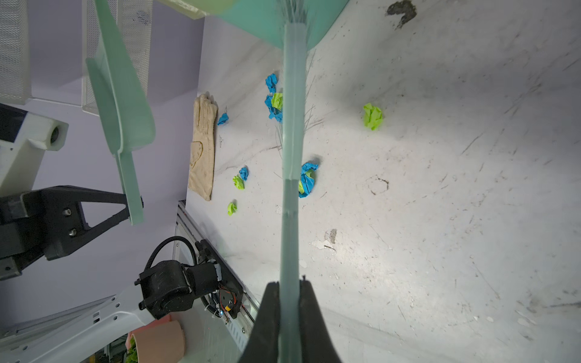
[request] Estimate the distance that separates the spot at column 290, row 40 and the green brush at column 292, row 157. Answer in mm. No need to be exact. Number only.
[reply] 47
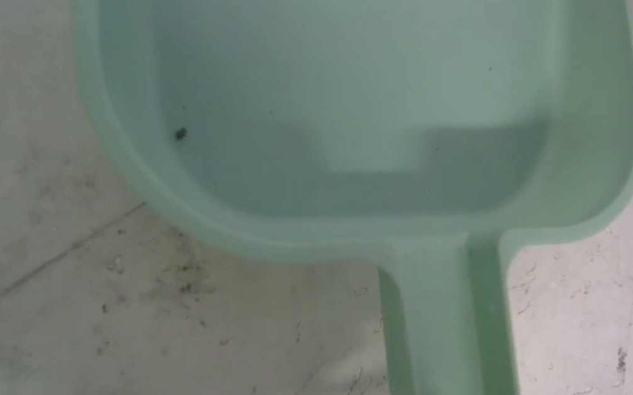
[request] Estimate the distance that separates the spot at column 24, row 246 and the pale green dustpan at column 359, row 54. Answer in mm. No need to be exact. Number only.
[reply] 92
